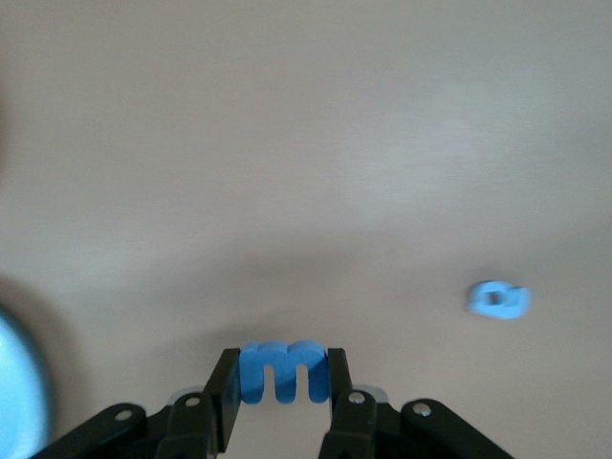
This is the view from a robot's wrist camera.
Input: The spot at pixel (x=85, y=264) — depth?
Output: 27.0 centimeters
Input: The spot at pixel (x=515, y=76) — depth?
Output: 23.9 centimeters
Input: The spot at pixel (x=577, y=163) — depth?
Output: 24.0 centimeters
